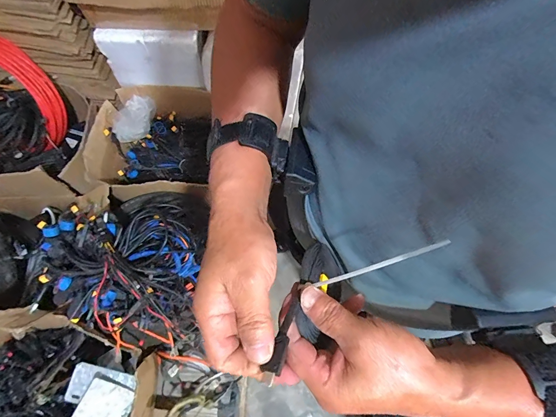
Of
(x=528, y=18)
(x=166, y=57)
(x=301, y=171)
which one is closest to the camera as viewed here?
(x=528, y=18)

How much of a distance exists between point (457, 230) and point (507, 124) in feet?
0.237

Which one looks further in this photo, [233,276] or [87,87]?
[87,87]

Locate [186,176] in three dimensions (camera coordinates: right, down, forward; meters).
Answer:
(-0.313, -0.109, 1.058)

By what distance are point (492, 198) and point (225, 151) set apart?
0.191 meters

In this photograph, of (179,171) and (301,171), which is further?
(179,171)

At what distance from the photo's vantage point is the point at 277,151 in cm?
31.0

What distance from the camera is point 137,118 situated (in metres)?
0.986

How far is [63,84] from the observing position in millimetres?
972

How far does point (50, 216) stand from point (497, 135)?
1.176 meters

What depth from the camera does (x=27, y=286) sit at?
0.879 m

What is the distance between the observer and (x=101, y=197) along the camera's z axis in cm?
84.6

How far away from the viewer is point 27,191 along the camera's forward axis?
0.860 metres

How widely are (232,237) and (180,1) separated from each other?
68.6cm

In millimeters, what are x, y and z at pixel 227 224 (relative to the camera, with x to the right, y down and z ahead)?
(-41, 12, 248)

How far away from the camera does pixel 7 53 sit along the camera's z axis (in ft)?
2.618

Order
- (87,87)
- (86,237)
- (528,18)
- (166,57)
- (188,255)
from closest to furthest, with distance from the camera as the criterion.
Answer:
1. (528,18)
2. (86,237)
3. (188,255)
4. (166,57)
5. (87,87)

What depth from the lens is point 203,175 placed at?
1053mm

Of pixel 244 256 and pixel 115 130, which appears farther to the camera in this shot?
pixel 115 130

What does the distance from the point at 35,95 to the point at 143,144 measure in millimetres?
328

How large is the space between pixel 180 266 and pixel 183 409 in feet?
1.780

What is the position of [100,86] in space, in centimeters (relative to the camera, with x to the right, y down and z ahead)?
(-58.7, -39.9, 100.1)

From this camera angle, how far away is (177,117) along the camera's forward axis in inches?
42.25
